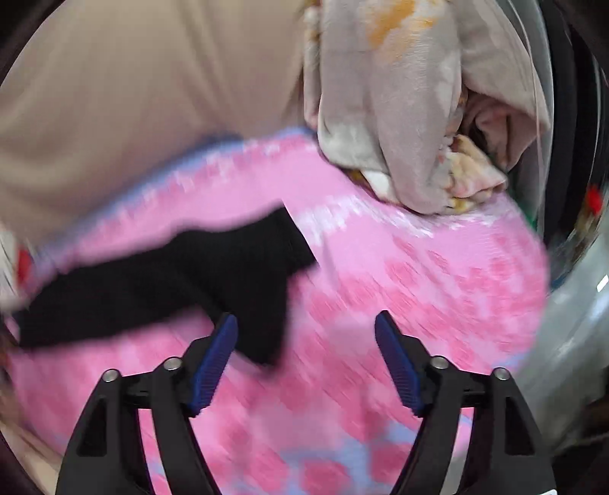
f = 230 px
- What's the distance to the spot at pixel (287, 181) from the camera position (centimeters)?
- 35 cm
- How far apart, point to point, are the bundled grey-beige blanket located at (400, 114) and the pink cover located at (418, 289) (centimeters)?
- 25 cm
- How far away from the viewer does the spot at pixel (401, 122) sit (centimeters)?
- 28 cm
